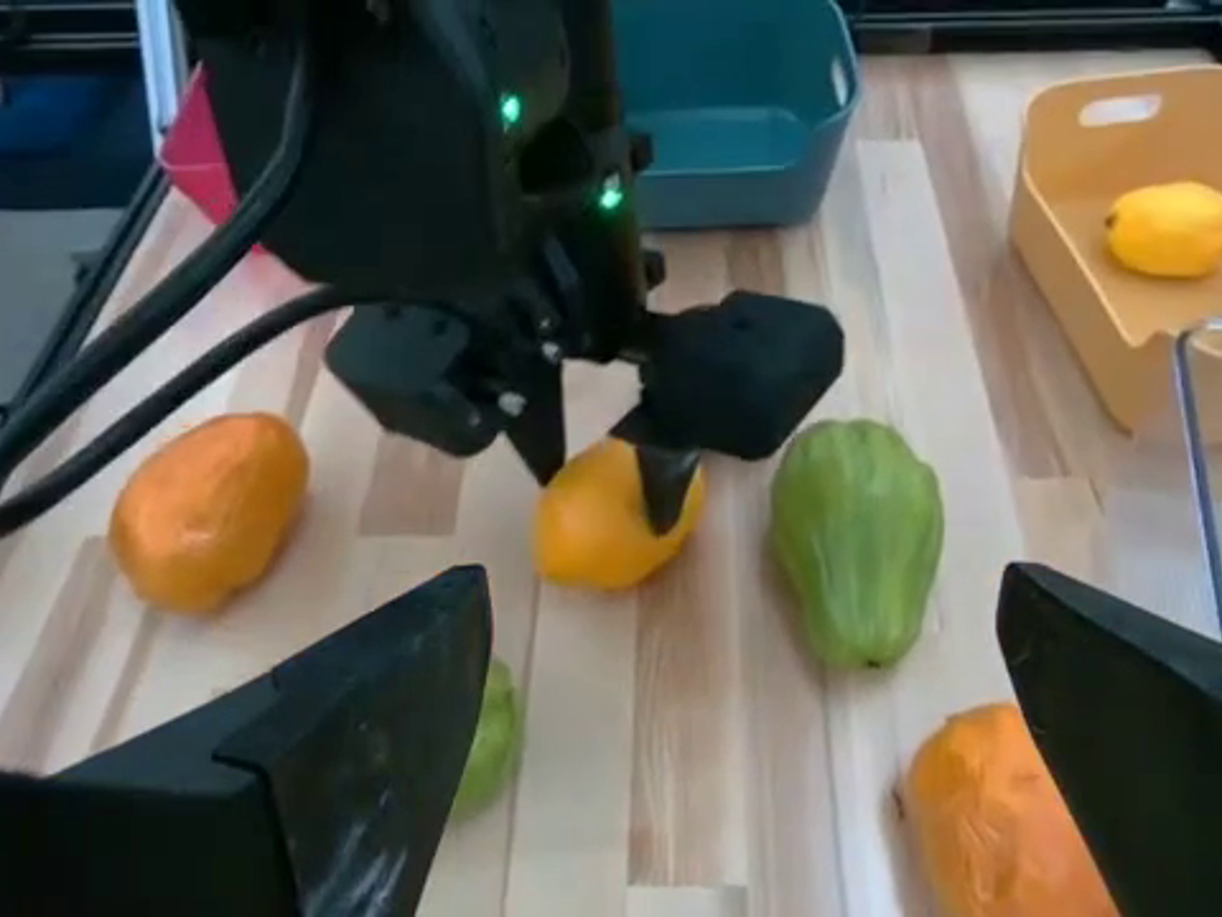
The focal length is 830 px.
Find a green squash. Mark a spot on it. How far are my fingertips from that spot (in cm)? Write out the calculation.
Where the fingertips would meet: at (751, 610), depth ≈ 10.9 cm
Green squash: at (854, 485), depth ≈ 33.2 cm
Ahead = object depth - fingertip depth = 33.2 - 10.9 = 22.3 cm
Right of the fingertips ≈ 6.3 cm
Down from the fingertips ≈ -1.2 cm
Straight-line distance = √(ahead² + right² + down²) = √(22.3² + 6.3² + (-1.2)²) = 23.2 cm
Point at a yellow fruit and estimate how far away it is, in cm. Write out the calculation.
Position in the image: (210, 500)
Edges: (166, 443), (260, 574)
Apparent size = √((260 - 166)² + (574 - 443)²) = 161 px
Actual size ≈ 6.7 cm
Depth = focal length × actual size / apparent size = 830 × 6.7 / 161 = 34.5 cm
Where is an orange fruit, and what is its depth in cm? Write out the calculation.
Position in the image: (599, 548)
Edges: (540, 495), (681, 542)
Apparent size = √((681 - 540)² + (542 - 495)²) = 149 px
Actual size ≈ 6.0 cm
Depth = focal length × actual size / apparent size = 830 × 6.0 / 149 = 33.4 cm
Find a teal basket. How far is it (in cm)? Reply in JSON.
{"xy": [737, 64], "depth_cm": 53.5}
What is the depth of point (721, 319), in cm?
26.6
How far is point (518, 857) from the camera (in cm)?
30.6
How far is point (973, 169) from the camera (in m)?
0.529
